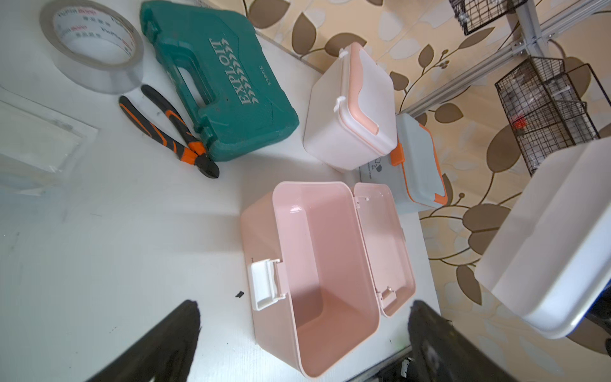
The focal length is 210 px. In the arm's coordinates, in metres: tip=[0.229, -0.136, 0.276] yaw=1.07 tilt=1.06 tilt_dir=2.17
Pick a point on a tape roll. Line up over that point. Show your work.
Tape roll: at (96, 41)
Spot straight below the gripper: (181, 298)
Gap right in the image ≈ -0.179 m
Gap up in the image ≈ 0.316 m
Image right, in the arm's axes = (cos(yaw), sin(yaw)) = (cos(1.07), sin(1.07)) = (0.480, 0.877)
Image up, in the arm's axes = (-sin(yaw), cos(yaw)) = (-0.877, 0.480)
Move = gap right × image right + gap up × image up = -0.179 × (0.480, 0.877) + 0.316 × (-0.877, 0.480) = (-0.363, -0.005) m
New position = tip + move = (0.229, -0.136) + (-0.363, -0.005) = (-0.134, -0.141) m
Distance to move = √((-0.363)² + (-0.005)²) = 0.363 m
Already lined up (within 0.02 m)? 0.363 ≥ 0.02, so no
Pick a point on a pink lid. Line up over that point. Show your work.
Pink lid: at (376, 208)
Spot straight below the gripper: (181, 298)
Gap right in the image ≈ 0.315 m
Gap up in the image ≈ 0.157 m
Image right, in the arm's axes = (cos(yaw), sin(yaw)) = (cos(1.07), sin(1.07)) = (0.480, 0.877)
Image up, in the arm's axes = (-sin(yaw), cos(yaw)) = (-0.877, 0.480)
Move = gap right × image right + gap up × image up = 0.315 × (0.480, 0.877) + 0.157 × (-0.877, 0.480) = (0.014, 0.352) m
New position = tip + move = (0.229, -0.136) + (0.014, 0.352) = (0.243, 0.216) m
Distance to move = √(0.014² + 0.352²) = 0.352 m
Already lined up (within 0.02 m)? 0.352 ≥ 0.02, so no
